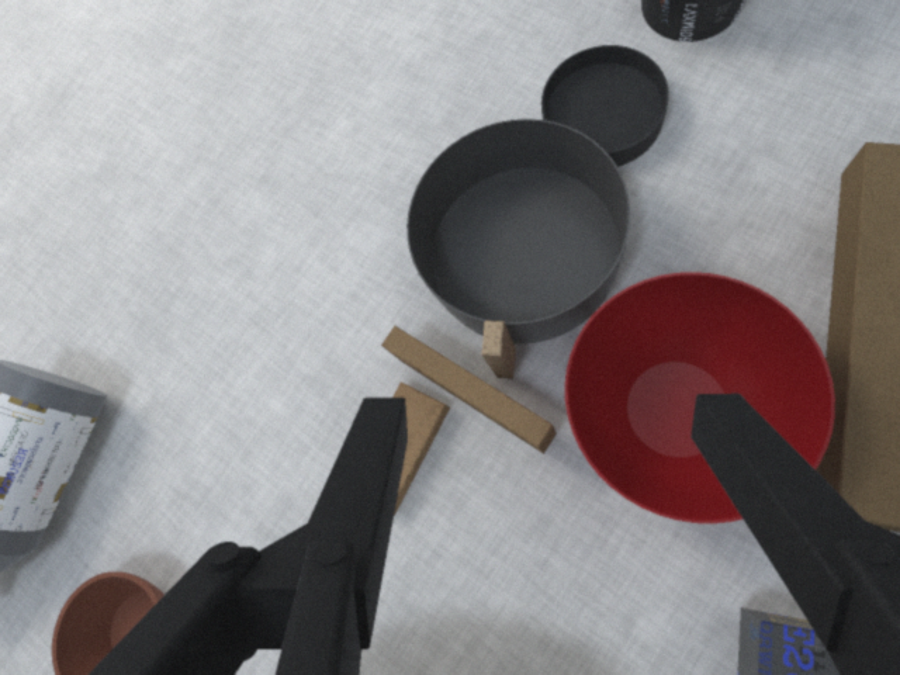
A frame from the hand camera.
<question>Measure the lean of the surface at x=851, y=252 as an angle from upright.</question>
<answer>1°</answer>
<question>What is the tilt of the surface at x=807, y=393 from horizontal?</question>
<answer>72°</answer>
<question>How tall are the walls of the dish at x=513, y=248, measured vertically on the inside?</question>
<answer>5.0 centimetres</answer>
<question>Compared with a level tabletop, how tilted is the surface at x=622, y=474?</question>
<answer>58°</answer>
